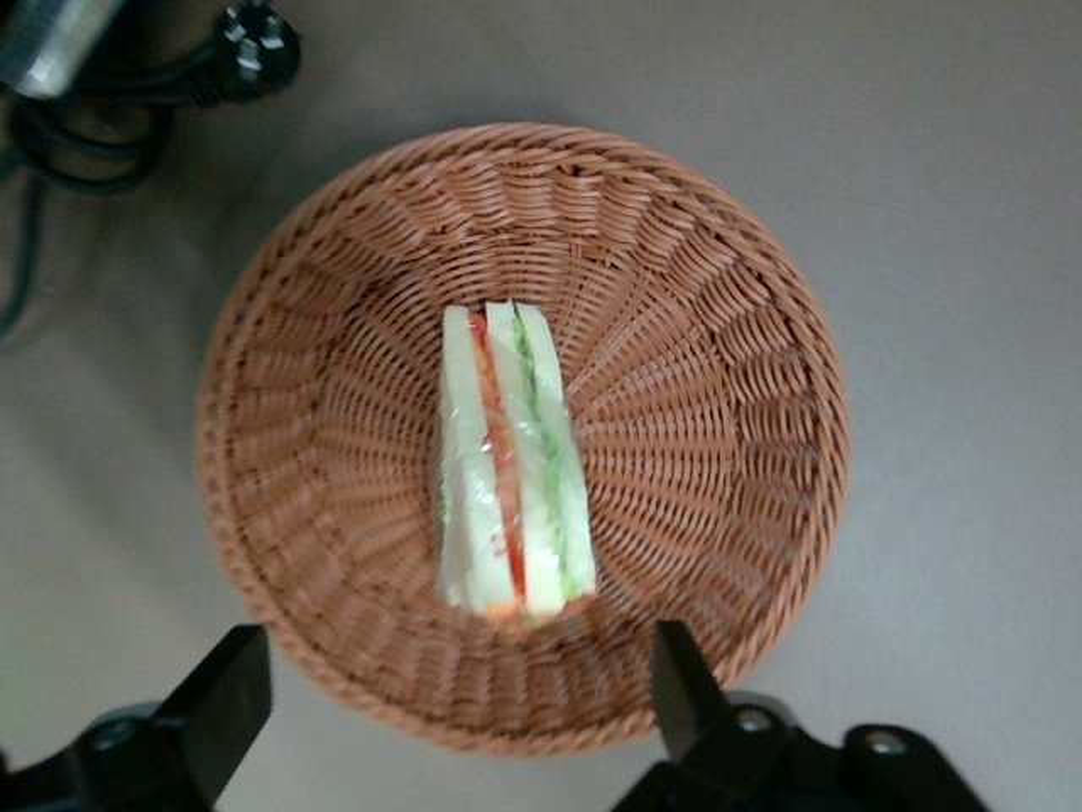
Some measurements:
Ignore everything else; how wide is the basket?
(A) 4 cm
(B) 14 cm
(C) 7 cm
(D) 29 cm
(D)
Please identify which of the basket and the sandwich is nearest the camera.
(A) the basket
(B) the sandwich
(B)
